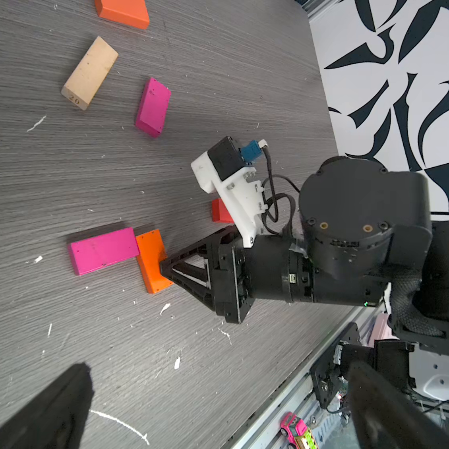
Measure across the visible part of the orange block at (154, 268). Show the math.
Actual span ~ 5.9 cm
Edge pixels: (144, 233), (161, 289)
Span in pixels = sqrt((161 - 144)**2 + (289 - 233)**2) = 59 px
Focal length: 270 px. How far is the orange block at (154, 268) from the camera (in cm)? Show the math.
Depth = focal length * actual span / span in pixels = 270 * 5.9 / 59 = 27.0 cm
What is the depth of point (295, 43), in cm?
63.1
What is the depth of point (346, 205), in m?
0.15
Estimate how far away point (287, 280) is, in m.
0.22
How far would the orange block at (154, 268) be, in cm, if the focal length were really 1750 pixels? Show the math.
Depth = focal length * actual span / span in pixels = 1750 * 5.9 / 59 = 175.0 cm
